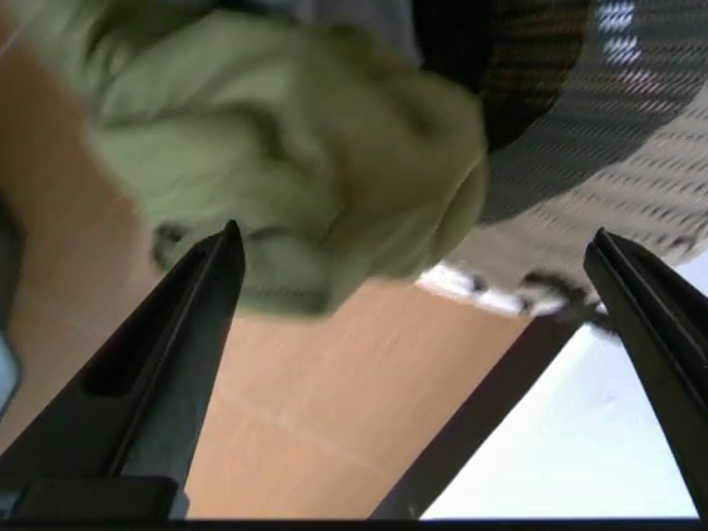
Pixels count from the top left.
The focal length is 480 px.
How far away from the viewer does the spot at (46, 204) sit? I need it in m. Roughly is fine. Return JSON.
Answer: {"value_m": 0.57}
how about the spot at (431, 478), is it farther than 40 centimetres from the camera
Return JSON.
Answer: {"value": true}
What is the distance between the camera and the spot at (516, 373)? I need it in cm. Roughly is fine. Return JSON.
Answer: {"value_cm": 89}
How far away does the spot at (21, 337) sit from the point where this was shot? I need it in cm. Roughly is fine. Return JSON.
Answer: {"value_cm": 61}
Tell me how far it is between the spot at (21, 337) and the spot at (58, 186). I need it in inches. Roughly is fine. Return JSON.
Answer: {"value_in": 8}
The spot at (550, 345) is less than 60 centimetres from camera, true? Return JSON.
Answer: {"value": false}
